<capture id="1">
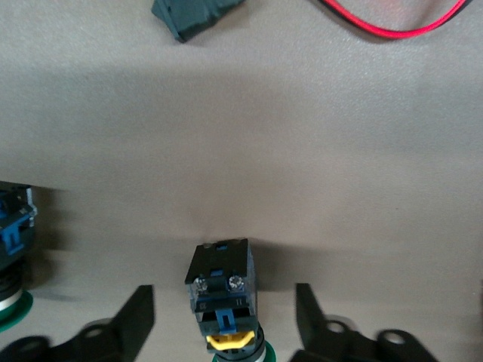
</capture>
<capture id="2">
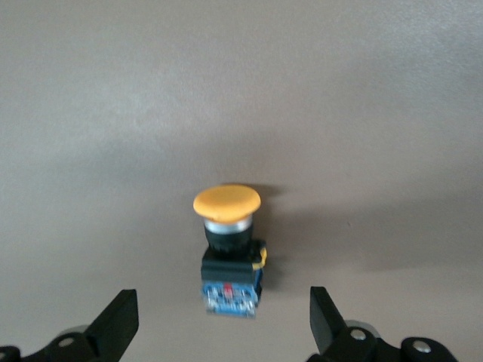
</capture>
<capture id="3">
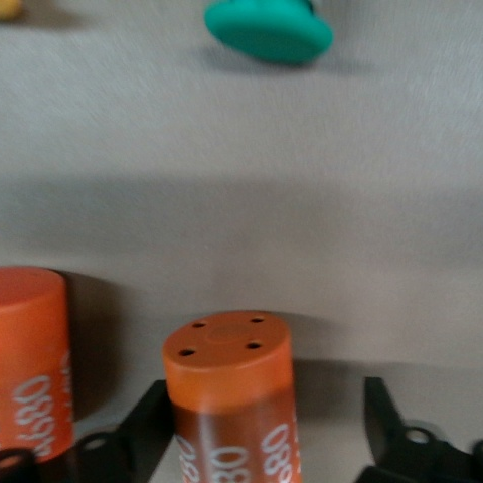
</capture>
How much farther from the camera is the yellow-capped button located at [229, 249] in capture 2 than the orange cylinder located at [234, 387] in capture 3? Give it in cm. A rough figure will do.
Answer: 5 cm
